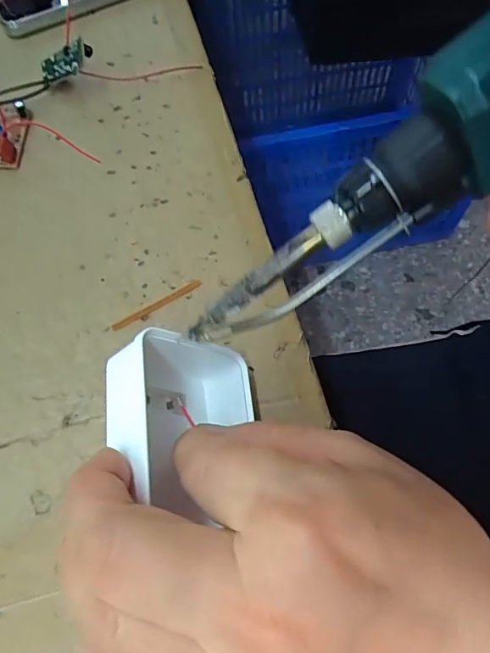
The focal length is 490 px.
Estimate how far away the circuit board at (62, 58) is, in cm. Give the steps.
Endpoints: (42, 77), (83, 52)
Real size ≈ 2.8 cm
Apparent size = √((83 − 42)² + (77 − 52)²) = 48 px
Distance from the camera = focal length × real size / apparent size = 490 × 2.8 / 48 = 28.6 cm
